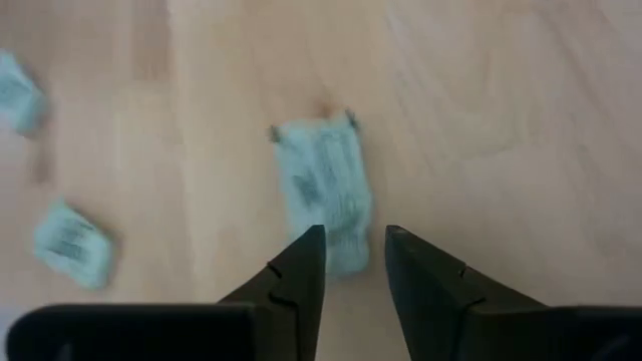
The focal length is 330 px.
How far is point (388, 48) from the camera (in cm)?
12.1
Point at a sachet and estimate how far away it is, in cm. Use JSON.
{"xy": [323, 191], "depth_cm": 12.0}
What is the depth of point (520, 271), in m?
0.094
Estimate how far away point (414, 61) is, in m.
0.117
